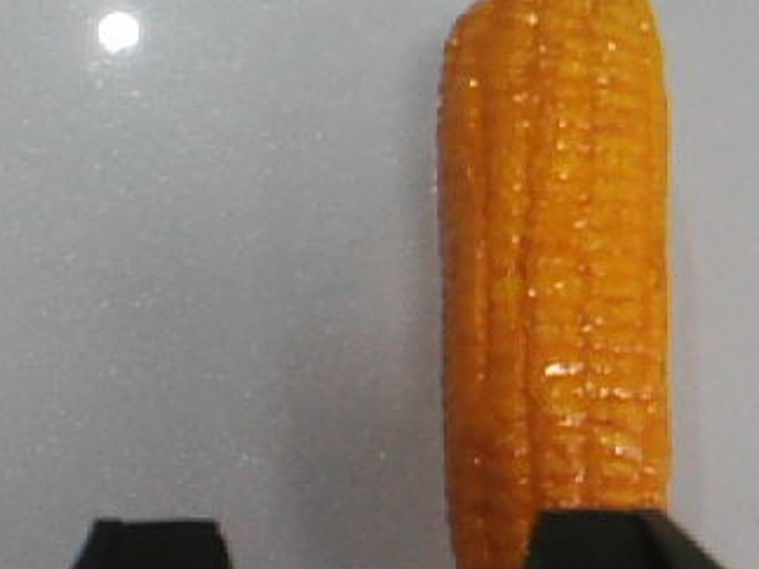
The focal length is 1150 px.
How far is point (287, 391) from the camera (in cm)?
23.8
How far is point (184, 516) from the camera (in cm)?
22.8
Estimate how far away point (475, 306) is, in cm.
20.4
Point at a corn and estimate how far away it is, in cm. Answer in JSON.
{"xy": [553, 85], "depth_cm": 20.7}
